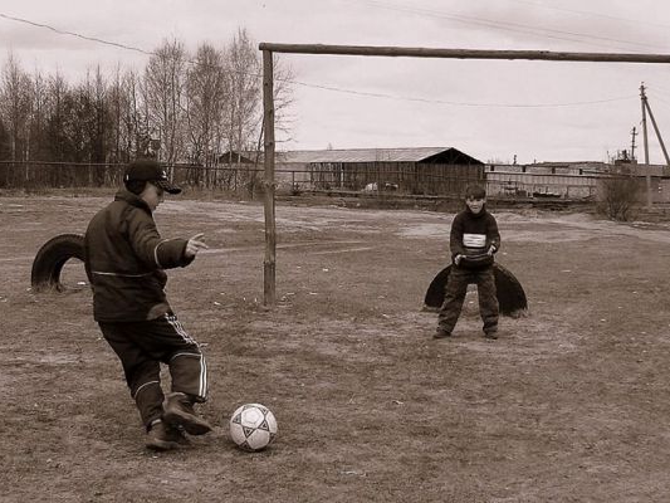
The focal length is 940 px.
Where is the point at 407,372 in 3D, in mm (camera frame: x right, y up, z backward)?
(625, -1040, -8068)

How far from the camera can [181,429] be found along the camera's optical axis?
5.69m

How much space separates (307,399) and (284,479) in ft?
6.52

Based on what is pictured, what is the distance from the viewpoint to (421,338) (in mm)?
9856

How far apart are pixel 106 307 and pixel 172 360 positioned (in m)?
0.52

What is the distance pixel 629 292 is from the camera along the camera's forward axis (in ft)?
45.9

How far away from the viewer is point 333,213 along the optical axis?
36026 mm

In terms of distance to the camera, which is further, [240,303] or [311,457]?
[240,303]

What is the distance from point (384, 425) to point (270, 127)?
634 cm

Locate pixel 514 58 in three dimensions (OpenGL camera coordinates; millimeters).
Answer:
(2116, 2273, -11039)

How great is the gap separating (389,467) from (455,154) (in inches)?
2549

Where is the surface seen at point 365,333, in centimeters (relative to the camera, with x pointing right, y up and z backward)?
(33, -89, -1021)

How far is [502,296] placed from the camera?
37.7ft

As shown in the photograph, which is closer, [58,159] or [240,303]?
[240,303]

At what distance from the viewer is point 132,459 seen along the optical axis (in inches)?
215

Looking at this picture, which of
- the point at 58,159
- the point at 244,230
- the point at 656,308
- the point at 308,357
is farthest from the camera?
the point at 58,159

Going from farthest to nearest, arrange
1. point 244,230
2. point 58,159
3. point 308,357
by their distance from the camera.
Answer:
1. point 58,159
2. point 244,230
3. point 308,357

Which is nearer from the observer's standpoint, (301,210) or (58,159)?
(301,210)

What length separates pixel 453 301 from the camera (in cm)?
987

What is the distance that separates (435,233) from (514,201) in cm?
2200

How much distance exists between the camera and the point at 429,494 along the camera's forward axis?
15.9ft

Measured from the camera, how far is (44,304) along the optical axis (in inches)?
475

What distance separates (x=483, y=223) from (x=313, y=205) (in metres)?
33.0
